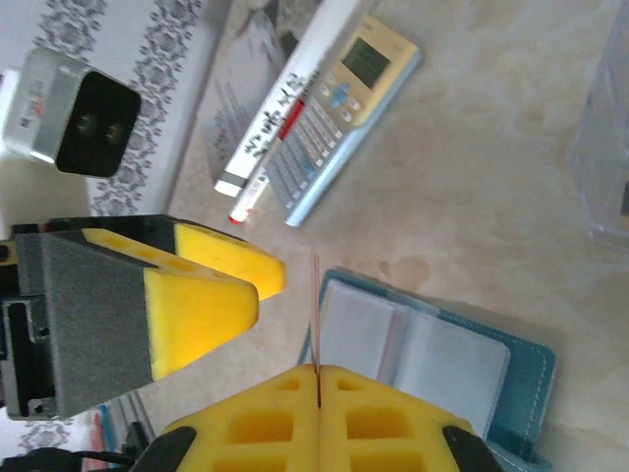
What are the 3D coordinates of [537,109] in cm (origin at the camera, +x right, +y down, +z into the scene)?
(11.1, -6.5, 19.1)

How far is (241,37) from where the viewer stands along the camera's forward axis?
1.447 ft

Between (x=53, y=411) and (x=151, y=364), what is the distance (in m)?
0.041

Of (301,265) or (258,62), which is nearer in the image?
(301,265)

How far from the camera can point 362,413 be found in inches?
2.79

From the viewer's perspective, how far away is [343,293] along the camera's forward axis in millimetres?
251

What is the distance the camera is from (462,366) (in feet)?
0.583

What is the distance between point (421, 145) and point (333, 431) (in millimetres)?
215

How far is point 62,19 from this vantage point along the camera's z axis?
1.892 ft

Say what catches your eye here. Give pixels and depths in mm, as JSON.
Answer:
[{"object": "booklet", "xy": [260, 59], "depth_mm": 381}, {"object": "calculator", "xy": [339, 109], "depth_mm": 297}]

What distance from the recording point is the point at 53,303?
0.380ft

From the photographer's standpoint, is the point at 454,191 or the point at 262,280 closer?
the point at 262,280

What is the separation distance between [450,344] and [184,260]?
129 millimetres

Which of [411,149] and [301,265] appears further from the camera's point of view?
[301,265]

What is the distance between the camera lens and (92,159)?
16.7 cm

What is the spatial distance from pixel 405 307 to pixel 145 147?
0.611 m

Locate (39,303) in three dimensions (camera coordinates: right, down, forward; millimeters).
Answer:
(-88, 20, 123)

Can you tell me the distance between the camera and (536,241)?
17.7 centimetres
